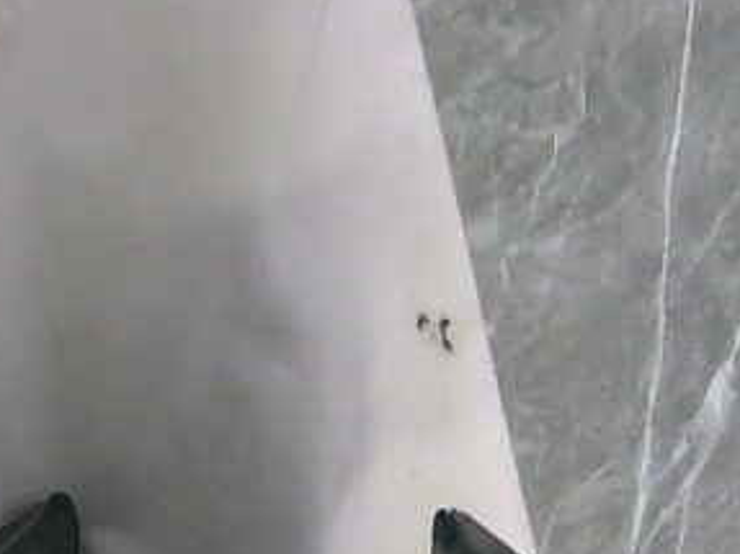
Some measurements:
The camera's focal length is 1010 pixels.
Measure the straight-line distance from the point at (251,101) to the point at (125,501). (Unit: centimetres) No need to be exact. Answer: 6 centimetres
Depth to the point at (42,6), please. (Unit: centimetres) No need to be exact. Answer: 13 centimetres
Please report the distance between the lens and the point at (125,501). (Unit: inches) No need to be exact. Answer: 6 inches
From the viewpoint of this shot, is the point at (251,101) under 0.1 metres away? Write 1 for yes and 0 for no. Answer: 0
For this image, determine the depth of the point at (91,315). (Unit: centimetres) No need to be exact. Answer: 14 centimetres
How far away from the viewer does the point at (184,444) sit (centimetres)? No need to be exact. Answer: 15 centimetres
